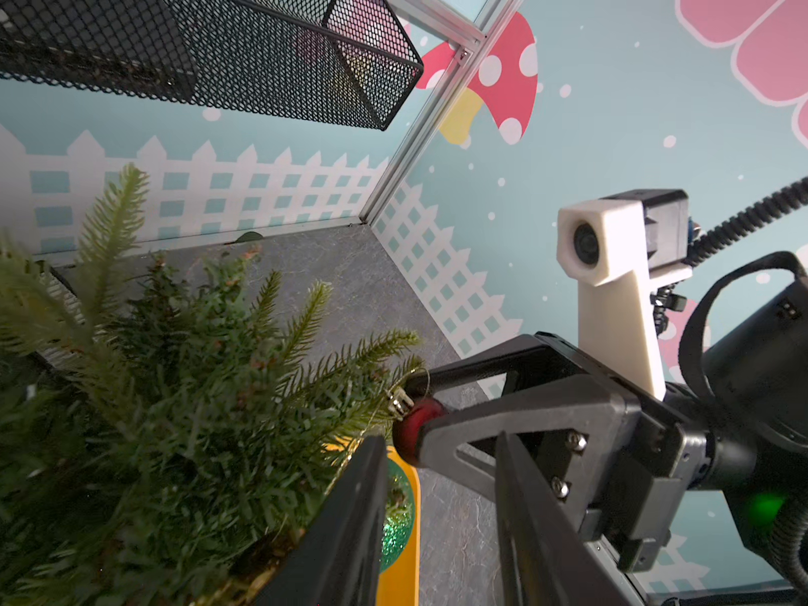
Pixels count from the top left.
gripper pushed 0.1 meters where it points... still short of the small red ball at (x=427, y=409)? Write 1 for yes and 0 for no.
0
The gripper needs to line up with the small red ball at (x=427, y=409); what side-to-side move does that take?
Left 0.004 meters
